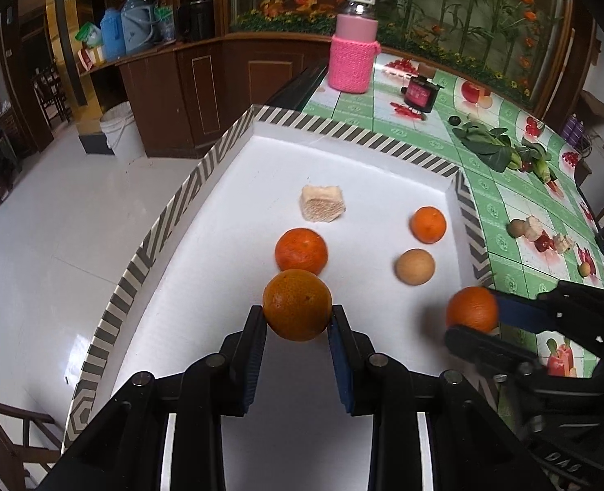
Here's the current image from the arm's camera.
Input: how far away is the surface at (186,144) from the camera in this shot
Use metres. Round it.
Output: 1.31 m.
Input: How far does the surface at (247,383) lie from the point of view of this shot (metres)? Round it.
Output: 0.07 m.
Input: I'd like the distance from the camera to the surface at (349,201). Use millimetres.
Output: 209 mm.
